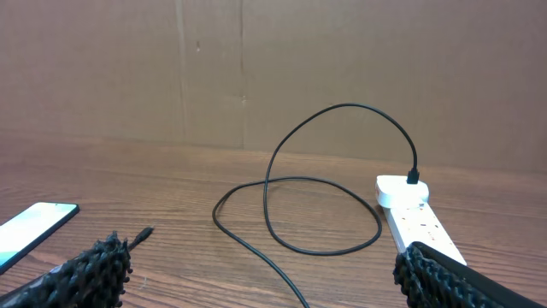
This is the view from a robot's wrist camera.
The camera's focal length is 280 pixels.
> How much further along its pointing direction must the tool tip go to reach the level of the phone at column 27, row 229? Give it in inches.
Close to 8.9 inches.
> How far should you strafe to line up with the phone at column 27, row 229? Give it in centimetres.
Just about 33.5 centimetres to the left.
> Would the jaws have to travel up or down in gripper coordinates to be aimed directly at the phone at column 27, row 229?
Go down.
